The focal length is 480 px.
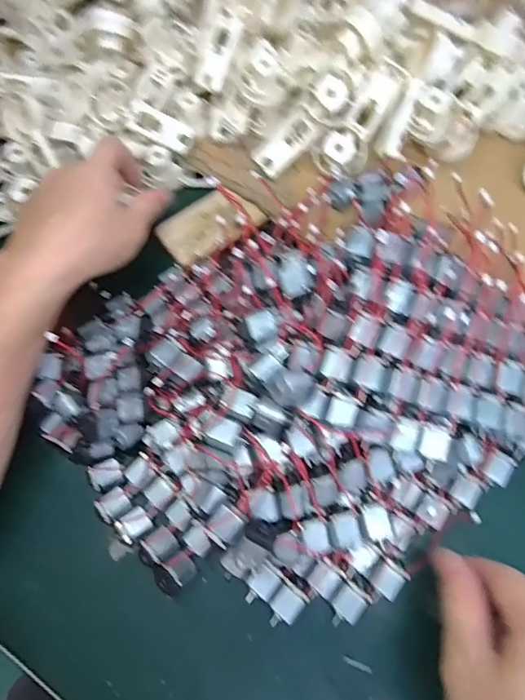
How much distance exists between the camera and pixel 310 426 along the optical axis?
29.8cm

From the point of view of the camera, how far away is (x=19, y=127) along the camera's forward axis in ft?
1.344

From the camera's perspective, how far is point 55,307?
30.4cm

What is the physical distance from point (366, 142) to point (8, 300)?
0.287 m

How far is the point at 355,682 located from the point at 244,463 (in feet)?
0.489

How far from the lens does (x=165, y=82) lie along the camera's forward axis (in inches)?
15.81

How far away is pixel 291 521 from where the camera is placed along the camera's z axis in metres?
0.285

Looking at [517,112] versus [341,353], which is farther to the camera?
[517,112]

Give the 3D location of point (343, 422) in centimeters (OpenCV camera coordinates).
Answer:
(4.8, 4.2, 28.0)

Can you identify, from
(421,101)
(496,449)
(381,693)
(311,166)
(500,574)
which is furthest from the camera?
(311,166)

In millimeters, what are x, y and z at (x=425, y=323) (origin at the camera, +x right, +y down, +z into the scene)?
(100, -16, 290)

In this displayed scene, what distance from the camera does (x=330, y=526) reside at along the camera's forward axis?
29.0 centimetres

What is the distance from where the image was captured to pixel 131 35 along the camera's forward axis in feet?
1.340

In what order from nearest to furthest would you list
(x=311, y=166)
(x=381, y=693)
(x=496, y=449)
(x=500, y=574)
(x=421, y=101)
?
(x=500, y=574) < (x=381, y=693) < (x=496, y=449) < (x=421, y=101) < (x=311, y=166)

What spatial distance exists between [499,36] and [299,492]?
376mm

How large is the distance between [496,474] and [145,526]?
0.233m

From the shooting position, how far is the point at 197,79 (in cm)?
39.3

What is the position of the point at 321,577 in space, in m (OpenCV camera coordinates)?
(0.037, 0.141, 0.296)

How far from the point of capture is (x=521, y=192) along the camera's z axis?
401mm

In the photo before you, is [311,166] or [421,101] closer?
[421,101]

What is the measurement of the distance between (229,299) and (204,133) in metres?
0.159

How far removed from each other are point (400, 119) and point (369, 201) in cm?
6.9
